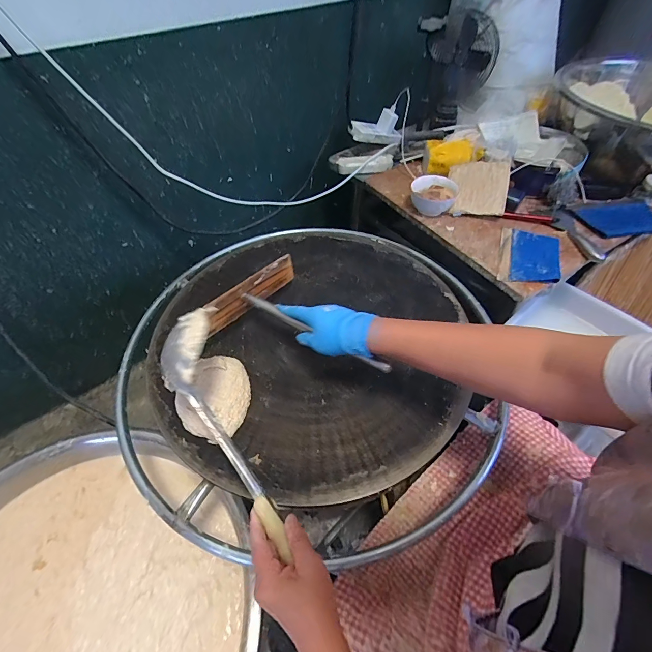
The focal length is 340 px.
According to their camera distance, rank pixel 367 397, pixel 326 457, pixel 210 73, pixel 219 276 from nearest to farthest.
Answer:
pixel 326 457 < pixel 367 397 < pixel 219 276 < pixel 210 73

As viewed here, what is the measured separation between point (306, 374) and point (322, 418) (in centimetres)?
8.6

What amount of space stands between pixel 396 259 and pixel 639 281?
71.2cm

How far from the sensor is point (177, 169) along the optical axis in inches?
37.33

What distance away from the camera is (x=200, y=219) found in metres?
1.079

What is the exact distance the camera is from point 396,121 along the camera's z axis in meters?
1.160

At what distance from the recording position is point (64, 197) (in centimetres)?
81.6

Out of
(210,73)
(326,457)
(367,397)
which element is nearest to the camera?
(326,457)

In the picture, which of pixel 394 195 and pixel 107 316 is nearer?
pixel 394 195

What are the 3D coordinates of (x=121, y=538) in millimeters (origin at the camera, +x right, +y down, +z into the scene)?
(-369, 384, 619)

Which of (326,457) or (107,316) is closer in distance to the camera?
(326,457)

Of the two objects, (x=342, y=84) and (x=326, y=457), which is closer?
(x=326, y=457)

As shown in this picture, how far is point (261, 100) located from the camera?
3.314 ft

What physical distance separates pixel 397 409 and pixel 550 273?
1.600ft

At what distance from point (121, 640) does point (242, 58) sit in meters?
1.243

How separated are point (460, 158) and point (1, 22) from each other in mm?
998

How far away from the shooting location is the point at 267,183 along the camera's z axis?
1.182 metres

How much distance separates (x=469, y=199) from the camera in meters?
0.894

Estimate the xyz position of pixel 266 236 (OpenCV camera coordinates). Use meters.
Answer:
(-0.153, -0.231, 0.889)

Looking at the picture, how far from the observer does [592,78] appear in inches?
41.89

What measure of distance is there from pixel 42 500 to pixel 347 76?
1.357 meters

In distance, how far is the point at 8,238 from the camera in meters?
0.799

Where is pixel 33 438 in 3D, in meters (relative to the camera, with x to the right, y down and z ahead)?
(-0.953, 0.367, 1.117)
